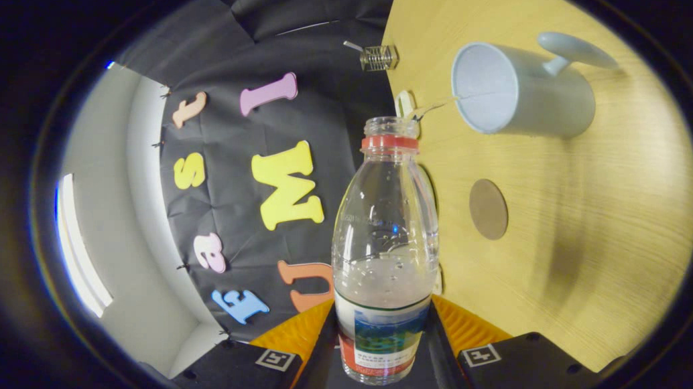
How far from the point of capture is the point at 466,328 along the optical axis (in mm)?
75

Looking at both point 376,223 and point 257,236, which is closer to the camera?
point 376,223

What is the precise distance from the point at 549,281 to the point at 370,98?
2.999 feet

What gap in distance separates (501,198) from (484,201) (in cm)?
5.0

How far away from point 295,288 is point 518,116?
98.3 centimetres

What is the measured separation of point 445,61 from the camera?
11.89 inches

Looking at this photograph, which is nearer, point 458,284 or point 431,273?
point 431,273

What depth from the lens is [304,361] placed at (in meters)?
0.063

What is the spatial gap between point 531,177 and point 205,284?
1.378 meters

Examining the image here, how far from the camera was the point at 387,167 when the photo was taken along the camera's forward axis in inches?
3.96

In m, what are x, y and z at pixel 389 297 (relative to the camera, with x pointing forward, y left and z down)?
(0.089, -0.019, 0.056)

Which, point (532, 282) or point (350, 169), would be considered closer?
point (532, 282)

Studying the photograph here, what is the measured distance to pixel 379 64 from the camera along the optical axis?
565 millimetres

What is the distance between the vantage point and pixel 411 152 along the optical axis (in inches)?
4.08

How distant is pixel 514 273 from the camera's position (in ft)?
0.794

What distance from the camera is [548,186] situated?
17.0 cm

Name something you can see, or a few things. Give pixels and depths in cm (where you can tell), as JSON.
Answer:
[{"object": "bottle", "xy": [384, 258], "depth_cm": 9.1}, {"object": "cup", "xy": [521, 92], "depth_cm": 8.5}, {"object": "coaster", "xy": [488, 209], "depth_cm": 30.8}, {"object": "desk", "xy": [613, 231]}]

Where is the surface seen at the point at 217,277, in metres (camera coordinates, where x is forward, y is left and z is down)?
(0.889, 0.693, 0.468)
